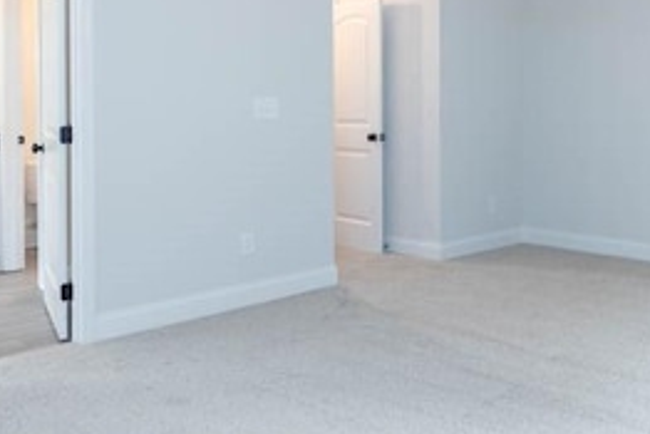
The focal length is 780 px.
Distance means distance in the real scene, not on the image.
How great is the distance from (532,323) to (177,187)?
2101 mm

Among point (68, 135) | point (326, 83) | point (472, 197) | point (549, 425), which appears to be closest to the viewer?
point (549, 425)

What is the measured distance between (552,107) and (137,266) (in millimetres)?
3668

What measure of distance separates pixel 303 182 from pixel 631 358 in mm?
2324

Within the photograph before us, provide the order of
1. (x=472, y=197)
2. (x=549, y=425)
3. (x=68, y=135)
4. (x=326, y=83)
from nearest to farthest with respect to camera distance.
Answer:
1. (x=549, y=425)
2. (x=68, y=135)
3. (x=326, y=83)
4. (x=472, y=197)

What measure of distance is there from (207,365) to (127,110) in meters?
1.41

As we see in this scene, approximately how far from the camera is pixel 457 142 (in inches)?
239

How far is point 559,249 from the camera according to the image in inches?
249

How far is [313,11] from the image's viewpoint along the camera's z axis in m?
5.01

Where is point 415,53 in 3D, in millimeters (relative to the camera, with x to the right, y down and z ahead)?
(720, -1293, 6026)

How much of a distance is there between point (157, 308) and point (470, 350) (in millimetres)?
1720

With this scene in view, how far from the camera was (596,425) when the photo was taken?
298cm

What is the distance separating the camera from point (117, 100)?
4.22 meters

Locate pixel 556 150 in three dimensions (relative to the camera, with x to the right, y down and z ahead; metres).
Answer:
(1.95, -0.56, 6.35)

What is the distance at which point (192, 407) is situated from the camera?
3.34 metres

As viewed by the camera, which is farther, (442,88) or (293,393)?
(442,88)

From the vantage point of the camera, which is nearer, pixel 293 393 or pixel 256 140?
pixel 293 393

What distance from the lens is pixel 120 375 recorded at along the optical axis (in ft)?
12.3

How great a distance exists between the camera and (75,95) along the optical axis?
13.4ft

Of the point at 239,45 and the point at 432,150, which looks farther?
the point at 432,150

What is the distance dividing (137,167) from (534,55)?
11.9 ft

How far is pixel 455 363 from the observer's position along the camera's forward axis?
3732 millimetres

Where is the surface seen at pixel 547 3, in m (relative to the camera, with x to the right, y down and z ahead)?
(1.87, -1.80, 6.27)
